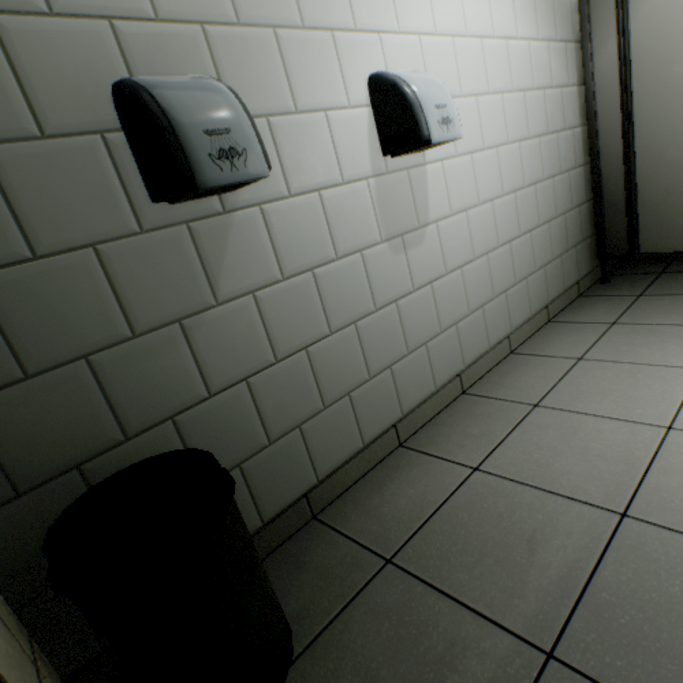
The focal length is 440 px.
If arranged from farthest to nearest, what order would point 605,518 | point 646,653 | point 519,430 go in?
point 519,430 → point 605,518 → point 646,653

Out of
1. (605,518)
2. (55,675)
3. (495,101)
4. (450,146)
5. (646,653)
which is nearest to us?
(646,653)

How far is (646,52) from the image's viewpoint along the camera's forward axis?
251cm

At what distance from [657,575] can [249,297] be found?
4.45ft

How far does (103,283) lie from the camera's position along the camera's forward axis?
116 centimetres

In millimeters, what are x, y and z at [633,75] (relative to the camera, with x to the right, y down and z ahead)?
(1776, -1611, 2603)

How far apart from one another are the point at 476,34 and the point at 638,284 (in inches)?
77.5

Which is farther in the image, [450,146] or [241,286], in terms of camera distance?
[450,146]

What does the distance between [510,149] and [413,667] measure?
7.86ft

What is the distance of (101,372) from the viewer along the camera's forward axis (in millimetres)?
1164

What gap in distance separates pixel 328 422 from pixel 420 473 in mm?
412

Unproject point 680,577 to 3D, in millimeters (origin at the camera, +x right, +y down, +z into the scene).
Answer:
(831, 577, 1010)

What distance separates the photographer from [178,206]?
4.15 ft

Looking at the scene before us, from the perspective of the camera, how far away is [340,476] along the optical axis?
1.69m

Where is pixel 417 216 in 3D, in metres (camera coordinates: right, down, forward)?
(0.34, -0.55, 1.91)

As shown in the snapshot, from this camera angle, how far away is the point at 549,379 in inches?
81.8

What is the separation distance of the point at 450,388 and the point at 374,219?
897 millimetres

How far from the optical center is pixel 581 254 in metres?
3.07

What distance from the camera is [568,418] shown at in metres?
1.74

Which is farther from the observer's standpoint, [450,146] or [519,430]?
[450,146]

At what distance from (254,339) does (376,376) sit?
0.58 meters

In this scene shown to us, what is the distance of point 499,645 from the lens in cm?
99

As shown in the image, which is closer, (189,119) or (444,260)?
(189,119)
